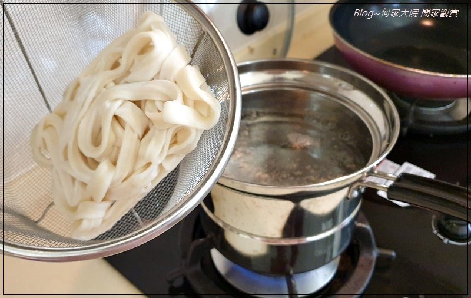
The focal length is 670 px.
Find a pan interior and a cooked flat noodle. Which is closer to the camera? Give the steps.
Pan interior: pixel (297, 138), depth ≈ 74.3 cm
Cooked flat noodle: pixel (123, 126), depth ≈ 55.4 cm
Comparison: 55.4 < 74.3
Closer: cooked flat noodle
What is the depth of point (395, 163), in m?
0.756
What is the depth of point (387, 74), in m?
0.744
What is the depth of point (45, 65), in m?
0.657
